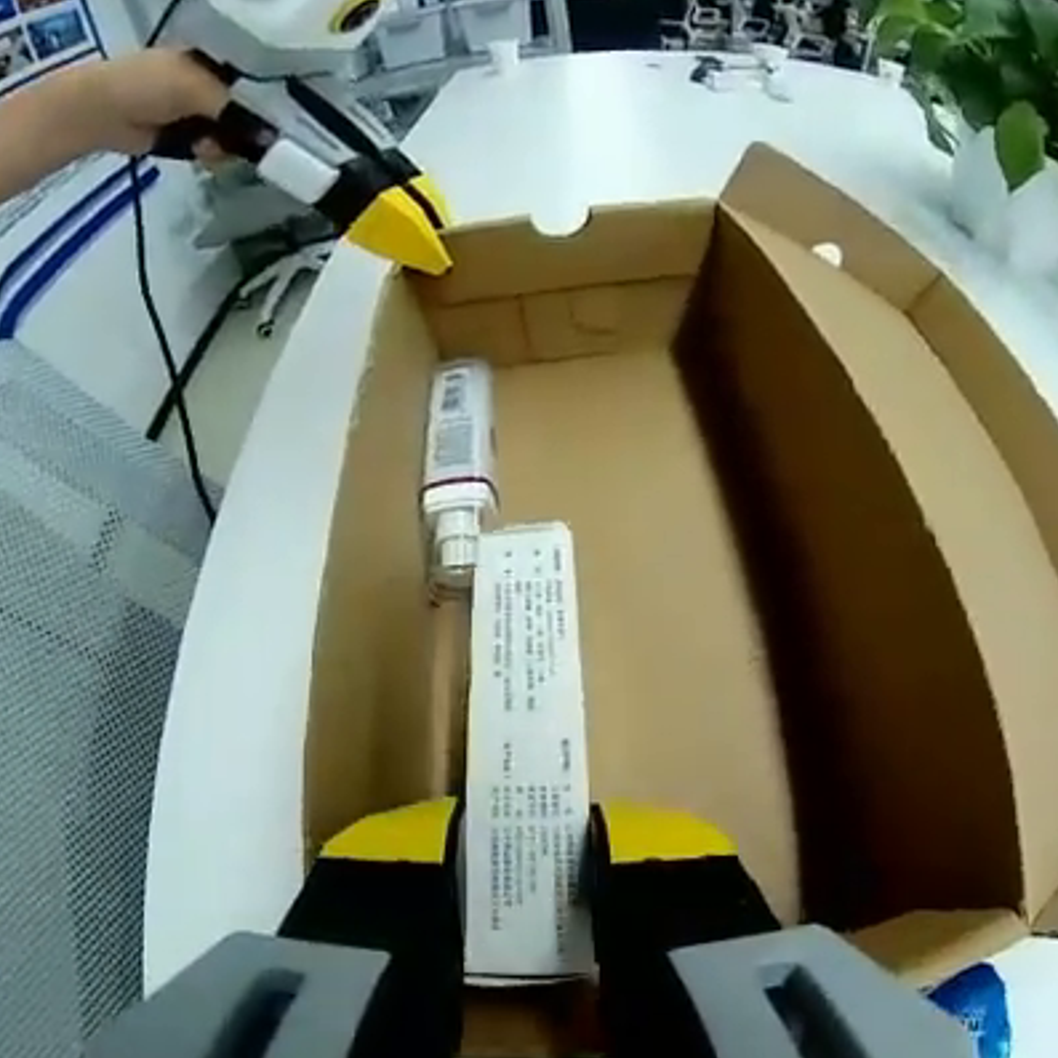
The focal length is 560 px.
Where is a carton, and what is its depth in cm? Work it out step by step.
Position in the image: (526, 702)
Opposite edges: (465, 757), (588, 753)
Size in the image = √((588 − 465)² + (757 − 753)²) = 123 px
Physical size ≈ 2.7 cm
Distance from the camera = focal length × physical size ÷ size in the image = 560 × 2.7 ÷ 123 = 12.3 cm
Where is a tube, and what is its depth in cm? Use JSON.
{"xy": [454, 475], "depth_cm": 22.2}
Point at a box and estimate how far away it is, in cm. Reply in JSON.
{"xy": [366, 595], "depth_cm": 15.8}
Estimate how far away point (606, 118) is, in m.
0.569
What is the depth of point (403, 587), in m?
0.188
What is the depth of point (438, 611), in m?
0.217
